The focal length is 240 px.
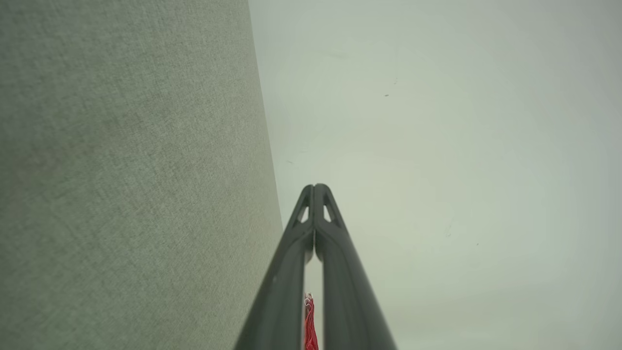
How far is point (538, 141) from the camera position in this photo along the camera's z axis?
45.7 centimetres

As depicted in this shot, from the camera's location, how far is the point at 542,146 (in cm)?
45.8

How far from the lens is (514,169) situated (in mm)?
483

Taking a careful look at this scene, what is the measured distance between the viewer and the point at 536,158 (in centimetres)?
47.1
